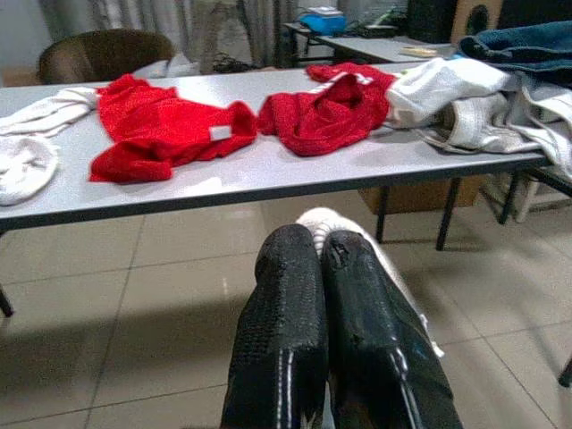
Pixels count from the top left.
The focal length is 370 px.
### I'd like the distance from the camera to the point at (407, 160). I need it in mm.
It's roughly 484 mm from the lens.

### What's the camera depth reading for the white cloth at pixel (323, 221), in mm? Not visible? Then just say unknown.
Maybe 95 mm.

